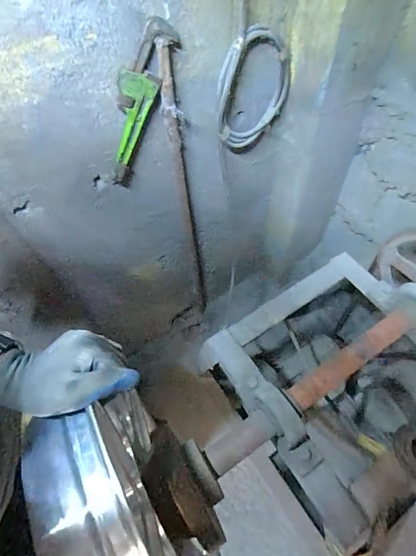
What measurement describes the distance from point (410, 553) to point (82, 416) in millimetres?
1078

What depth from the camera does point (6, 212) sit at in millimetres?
619

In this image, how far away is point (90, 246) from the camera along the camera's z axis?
78.3cm

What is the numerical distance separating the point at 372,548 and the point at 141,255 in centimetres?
72.6

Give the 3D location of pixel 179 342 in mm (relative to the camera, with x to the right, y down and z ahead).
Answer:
(-104, 231, 1295)

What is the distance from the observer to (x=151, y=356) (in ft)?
4.148

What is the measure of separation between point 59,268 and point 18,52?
0.435 metres

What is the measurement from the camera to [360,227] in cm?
102.4

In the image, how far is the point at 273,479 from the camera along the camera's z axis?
3.466 ft

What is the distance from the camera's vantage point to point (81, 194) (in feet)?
2.243

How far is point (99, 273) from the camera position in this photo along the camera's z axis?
84.8 cm

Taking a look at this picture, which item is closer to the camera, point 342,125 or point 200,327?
point 342,125

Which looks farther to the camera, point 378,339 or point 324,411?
point 324,411

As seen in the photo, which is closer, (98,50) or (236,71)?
(98,50)

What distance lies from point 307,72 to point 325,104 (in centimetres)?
9.2

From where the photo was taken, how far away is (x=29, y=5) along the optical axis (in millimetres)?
419

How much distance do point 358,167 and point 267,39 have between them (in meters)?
0.463

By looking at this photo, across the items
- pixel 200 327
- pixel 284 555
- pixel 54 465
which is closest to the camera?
pixel 54 465

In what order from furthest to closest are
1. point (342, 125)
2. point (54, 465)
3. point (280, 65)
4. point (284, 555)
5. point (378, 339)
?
point (284, 555), point (342, 125), point (280, 65), point (378, 339), point (54, 465)

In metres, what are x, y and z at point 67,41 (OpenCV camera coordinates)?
(-0.198, -0.334, 0.473)

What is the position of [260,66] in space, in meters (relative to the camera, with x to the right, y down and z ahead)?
(0.108, -0.435, 0.678)

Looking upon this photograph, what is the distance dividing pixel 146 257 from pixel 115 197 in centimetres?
21.9

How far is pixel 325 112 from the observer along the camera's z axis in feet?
2.469
